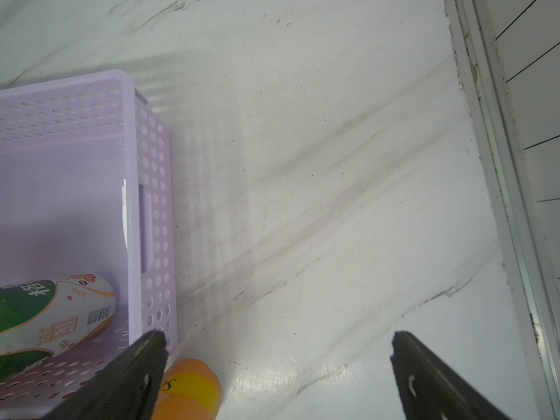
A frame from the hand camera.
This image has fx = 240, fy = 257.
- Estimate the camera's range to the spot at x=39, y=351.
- 183 mm.
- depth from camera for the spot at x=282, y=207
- 258 mm.
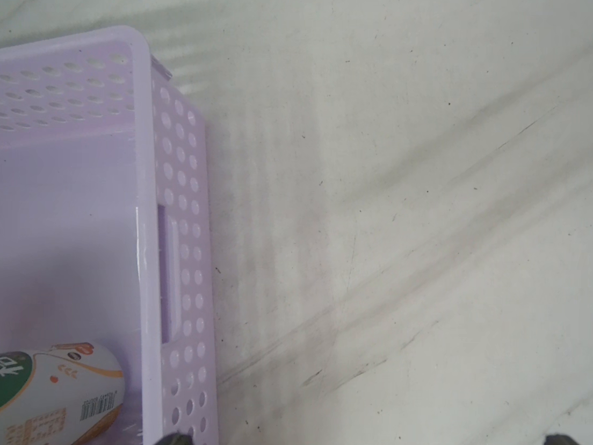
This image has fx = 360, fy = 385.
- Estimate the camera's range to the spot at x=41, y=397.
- 227 mm.
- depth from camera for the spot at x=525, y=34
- 237 mm.
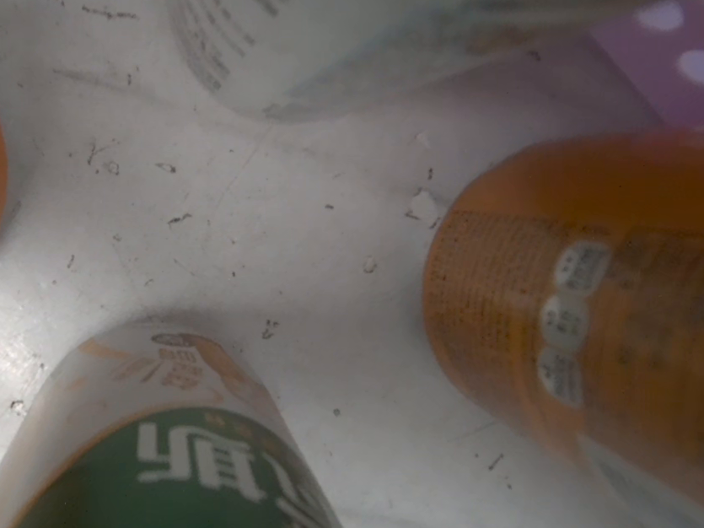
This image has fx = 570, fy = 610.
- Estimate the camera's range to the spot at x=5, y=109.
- 120 mm.
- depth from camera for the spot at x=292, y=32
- 73 mm.
